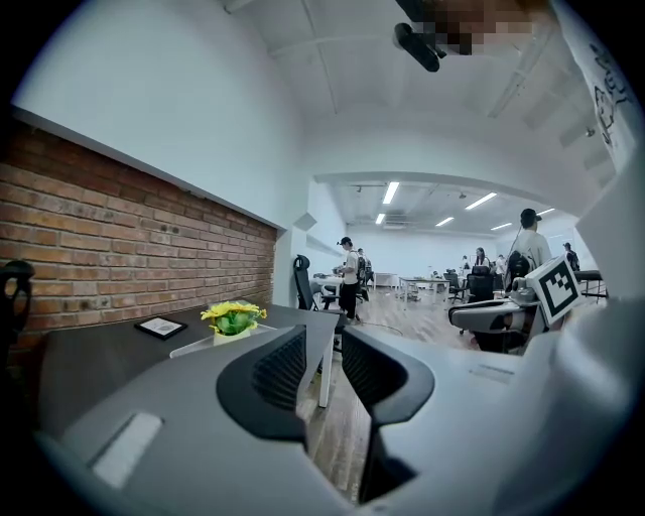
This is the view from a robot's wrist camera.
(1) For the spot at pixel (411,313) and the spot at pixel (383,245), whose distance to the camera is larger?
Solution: spot at pixel (383,245)
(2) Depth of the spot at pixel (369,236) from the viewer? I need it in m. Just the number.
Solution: 5.50
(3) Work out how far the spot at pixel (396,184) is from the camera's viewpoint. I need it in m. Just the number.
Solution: 2.91
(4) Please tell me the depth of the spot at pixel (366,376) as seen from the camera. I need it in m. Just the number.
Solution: 0.07
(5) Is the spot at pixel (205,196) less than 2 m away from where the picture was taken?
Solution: yes
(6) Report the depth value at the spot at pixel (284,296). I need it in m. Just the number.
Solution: 1.57
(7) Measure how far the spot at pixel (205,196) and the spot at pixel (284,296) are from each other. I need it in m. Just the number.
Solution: 1.19
